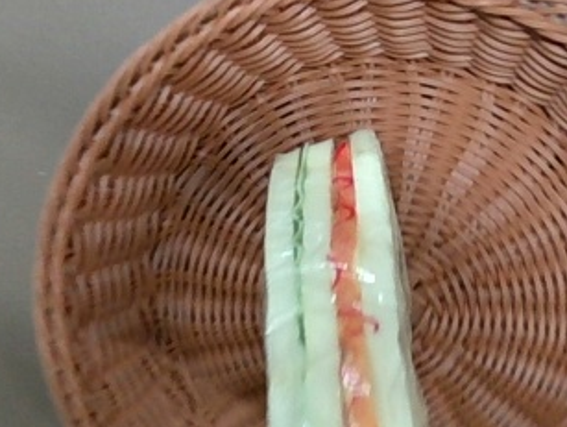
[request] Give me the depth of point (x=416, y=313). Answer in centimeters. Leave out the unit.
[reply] 32.7
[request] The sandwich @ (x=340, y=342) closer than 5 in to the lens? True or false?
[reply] False.
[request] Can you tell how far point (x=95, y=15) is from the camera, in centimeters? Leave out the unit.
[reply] 33.8
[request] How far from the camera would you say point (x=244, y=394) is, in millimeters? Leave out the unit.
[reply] 347
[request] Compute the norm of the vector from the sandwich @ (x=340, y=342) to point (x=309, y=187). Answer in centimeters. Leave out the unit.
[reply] 6.8
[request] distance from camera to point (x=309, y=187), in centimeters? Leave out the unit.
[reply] 28.5
